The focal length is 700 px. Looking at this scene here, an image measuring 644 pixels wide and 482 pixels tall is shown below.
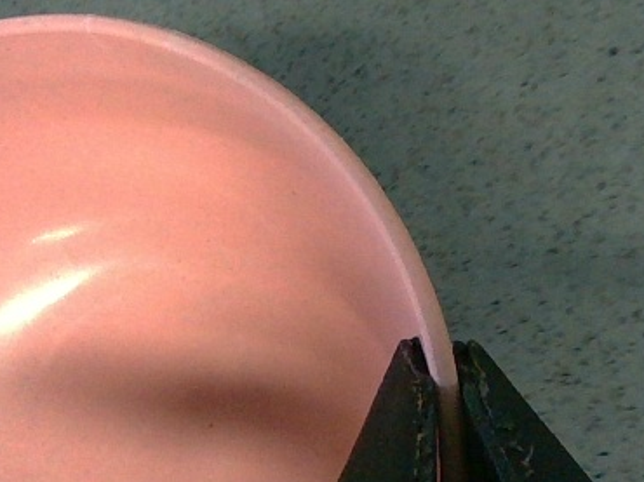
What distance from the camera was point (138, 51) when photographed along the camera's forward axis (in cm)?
10.6

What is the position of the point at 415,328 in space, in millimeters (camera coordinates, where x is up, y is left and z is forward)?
(-12, -13, 95)

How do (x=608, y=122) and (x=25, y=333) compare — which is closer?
(x=25, y=333)

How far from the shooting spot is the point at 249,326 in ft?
0.47

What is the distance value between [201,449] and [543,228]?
0.14 metres

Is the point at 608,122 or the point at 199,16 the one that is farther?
the point at 199,16

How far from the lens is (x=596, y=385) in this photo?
20.7 centimetres

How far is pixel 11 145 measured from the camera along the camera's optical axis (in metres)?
0.14

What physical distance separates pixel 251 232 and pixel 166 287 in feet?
0.08

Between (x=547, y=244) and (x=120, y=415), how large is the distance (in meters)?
0.14

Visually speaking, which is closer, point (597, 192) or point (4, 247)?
point (4, 247)

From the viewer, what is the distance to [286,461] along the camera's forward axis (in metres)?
0.14

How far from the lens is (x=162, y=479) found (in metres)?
0.14

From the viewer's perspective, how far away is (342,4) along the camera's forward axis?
0.27 meters

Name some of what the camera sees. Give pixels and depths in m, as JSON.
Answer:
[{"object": "wall", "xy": [441, 378], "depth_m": 0.089}]

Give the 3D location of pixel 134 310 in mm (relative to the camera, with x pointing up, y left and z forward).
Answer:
(-15, 39, 150)

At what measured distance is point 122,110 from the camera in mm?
128
